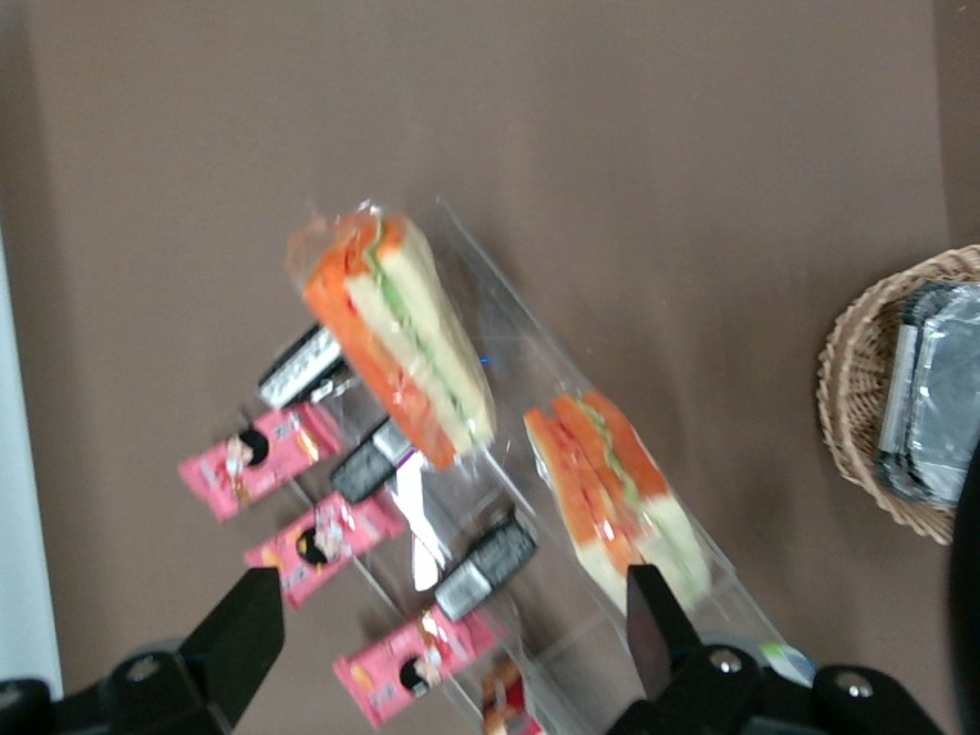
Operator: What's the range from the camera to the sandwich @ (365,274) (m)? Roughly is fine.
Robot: It's about 0.24m away.
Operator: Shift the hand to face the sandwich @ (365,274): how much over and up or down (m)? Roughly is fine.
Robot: Correction is 0.05m to the left and 0.08m up.
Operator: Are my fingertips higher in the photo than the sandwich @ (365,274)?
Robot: No.
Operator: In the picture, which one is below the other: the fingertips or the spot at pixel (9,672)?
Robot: The spot at pixel (9,672) appears below the fingertips in the picture.
